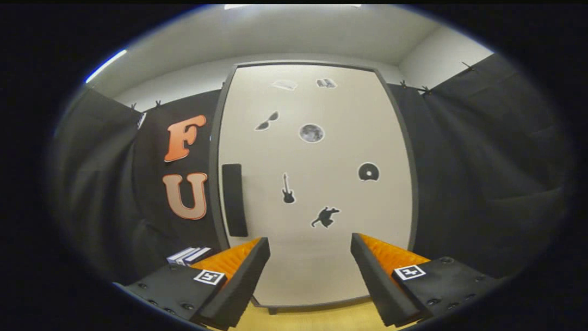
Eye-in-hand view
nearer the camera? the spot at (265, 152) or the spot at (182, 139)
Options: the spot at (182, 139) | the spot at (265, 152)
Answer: the spot at (265, 152)
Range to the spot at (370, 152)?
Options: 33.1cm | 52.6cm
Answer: 33.1cm
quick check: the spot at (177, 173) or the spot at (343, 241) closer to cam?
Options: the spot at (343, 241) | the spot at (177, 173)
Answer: the spot at (343, 241)
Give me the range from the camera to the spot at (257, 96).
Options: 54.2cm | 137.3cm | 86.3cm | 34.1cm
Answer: 34.1cm
